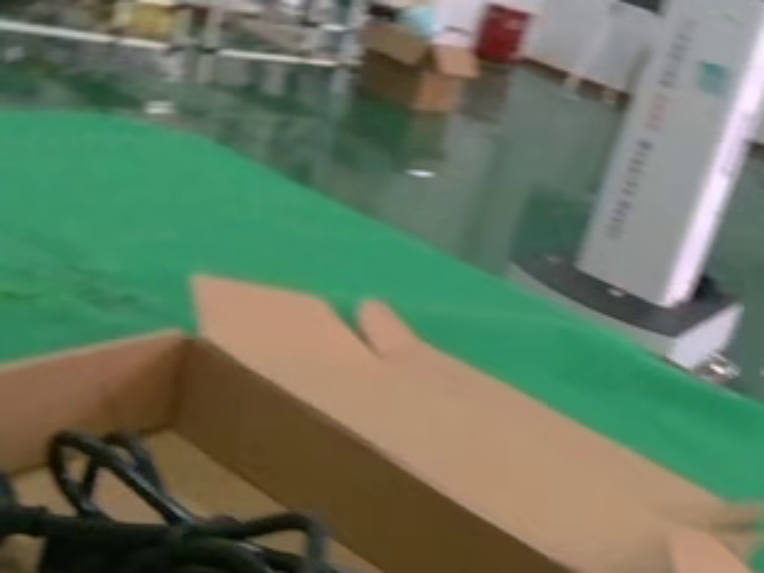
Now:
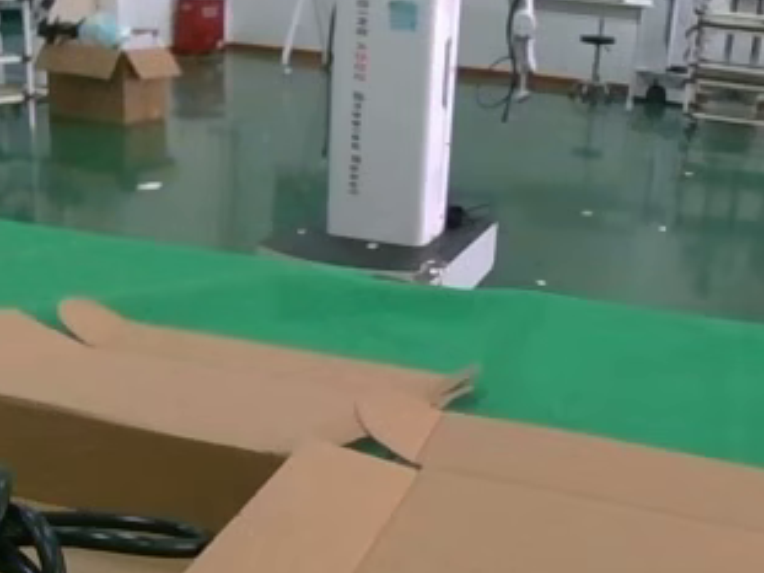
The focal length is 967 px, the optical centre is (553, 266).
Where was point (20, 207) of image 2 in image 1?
[305, 161]
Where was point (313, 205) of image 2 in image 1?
[564, 234]
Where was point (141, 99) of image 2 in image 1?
[434, 91]
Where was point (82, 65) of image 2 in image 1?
[393, 47]
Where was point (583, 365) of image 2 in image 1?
out of view
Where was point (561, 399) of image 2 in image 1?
out of view
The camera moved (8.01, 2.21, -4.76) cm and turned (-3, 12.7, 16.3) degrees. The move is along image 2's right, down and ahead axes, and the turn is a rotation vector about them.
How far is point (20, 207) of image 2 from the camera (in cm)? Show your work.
Match in image 1: (305, 161)
Lens distortion: small
With the camera's turn undone = (305, 161) rotated by (3, -12.7, -16.3) degrees = (29, 212)
Disparity in x = 29 - 20 = 9 px, too small to triangulate
Depth by eye ≈ 361.0 cm
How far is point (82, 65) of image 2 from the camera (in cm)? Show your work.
Match in image 1: (393, 47)
Lens distortion: small
With the camera's turn undone = (393, 47) rotated by (3, -12.7, -16.3) degrees = (90, 66)
Disparity in x = 90 - 82 = 8 px, too small to triangulate
Depth by eye ≈ 500.8 cm
